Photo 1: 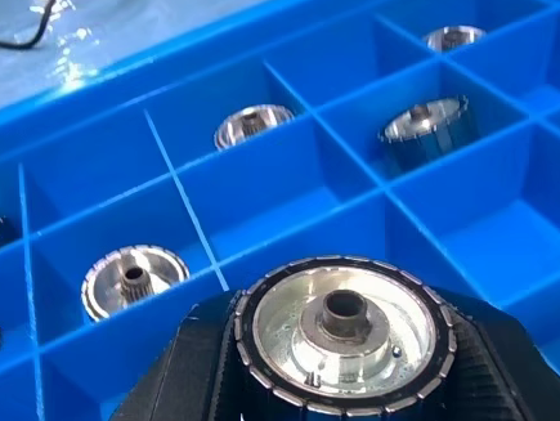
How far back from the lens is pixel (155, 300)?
14 cm
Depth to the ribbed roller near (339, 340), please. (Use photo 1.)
8 cm
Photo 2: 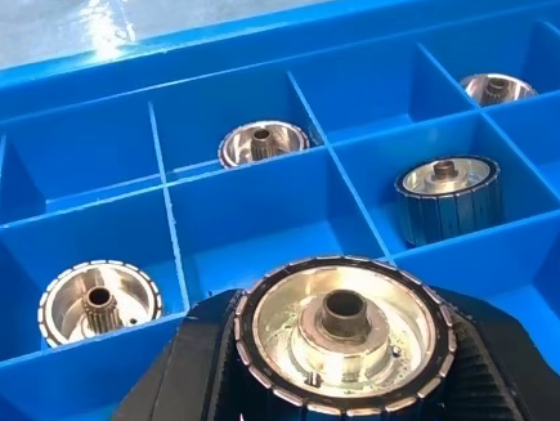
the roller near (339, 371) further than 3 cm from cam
yes
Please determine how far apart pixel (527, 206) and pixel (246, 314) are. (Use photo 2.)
12 cm
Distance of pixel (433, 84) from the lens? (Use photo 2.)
20 cm
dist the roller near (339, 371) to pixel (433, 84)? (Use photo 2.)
16 cm
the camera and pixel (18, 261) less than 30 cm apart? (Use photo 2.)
yes
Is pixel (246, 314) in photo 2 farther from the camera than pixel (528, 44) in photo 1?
no
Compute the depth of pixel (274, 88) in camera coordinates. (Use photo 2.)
20 cm
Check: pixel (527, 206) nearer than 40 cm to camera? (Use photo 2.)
yes
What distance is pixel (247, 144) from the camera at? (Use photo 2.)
19 cm
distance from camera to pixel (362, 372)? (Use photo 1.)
7 cm
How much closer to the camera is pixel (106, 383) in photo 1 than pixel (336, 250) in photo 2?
3 cm
